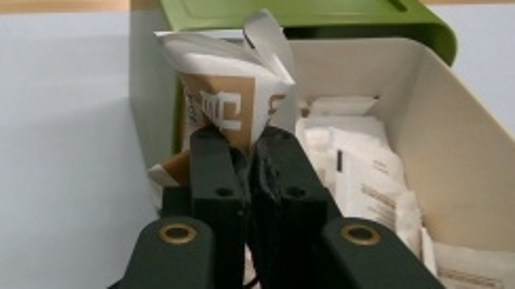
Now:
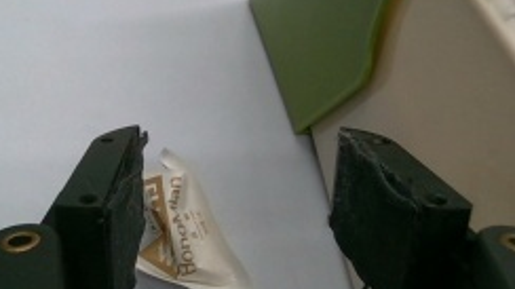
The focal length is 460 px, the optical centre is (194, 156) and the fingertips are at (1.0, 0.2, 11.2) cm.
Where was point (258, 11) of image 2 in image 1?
[134, 108]
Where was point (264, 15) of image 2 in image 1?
[137, 112]
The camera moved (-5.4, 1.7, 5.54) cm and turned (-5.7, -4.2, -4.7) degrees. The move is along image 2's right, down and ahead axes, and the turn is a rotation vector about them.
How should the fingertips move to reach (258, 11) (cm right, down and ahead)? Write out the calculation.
In image 1: (134, 108)
Lens distortion: small
Corrected for the turn = (134, 108) rotated by (5.7, 4.2, 4.7) degrees = (173, 58)
Disparity in x = 173 − 258 = -85 px
Pixels from centre = 173 − 194 = -21 px
Depth = (focal length × move right − pixels from centre × move ahead) ÷ disparity = (460 × (-5.4) − (-21) × 5.54) ÷ (-85) = (-2484 − (-116.34)) ÷ (-85) = -2367.66 ÷ (-85) = 27.9 cm
Right of the camera = (x − centre x) × depth ÷ focal length = (258 − 194) × 27.9 ÷ 460 = 3.9 cm
Down from the camera = (y − centre y) × depth ÷ focal length = (11 − 156) × 27.9 ÷ 460 = -8.8 cm
From the fingertips = (right, down, depth) − fingertips = (3.9, -8.8, 27.9) − (1.0, 0.2, 11.2) = (2.9, -9.0, 16.7) cm
Would closing now pinch that exact spot? no
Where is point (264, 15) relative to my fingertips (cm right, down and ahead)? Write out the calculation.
In image 1: (137, 112)
Lens distortion: small
Corrected for the turn = (137, 112) rotated by (5.7, 4.2, 4.7) degrees = (176, 62)
Disparity in x = 176 − 264 = -88 px
Pixels from centre = 176 − 194 = -18 px
Depth = (focal length × move right − pixels from centre × move ahead) ÷ disparity = (460 × (-5.4) − (-18) × 5.54) ÷ (-88) = (-2484 − (-99.72)) ÷ (-88) = -2384.28 ÷ (-88) = 27.1 cm
Right of the camera = (x − centre x) × depth ÷ focal length = (264 − 194) × 27.1 ÷ 460 = 4.1 cm
Down from the camera = (y − centre y) × depth ÷ focal length = (15 − 156) × 27.1 ÷ 460 = -8.3 cm
From the fingertips = (right, down, depth) − fingertips = (4.1, -8.3, 27.1) − (1.0, 0.2, 11.2) = (3.1, -8.5, 15.9) cm
Would closing now pinch that exact spot? no
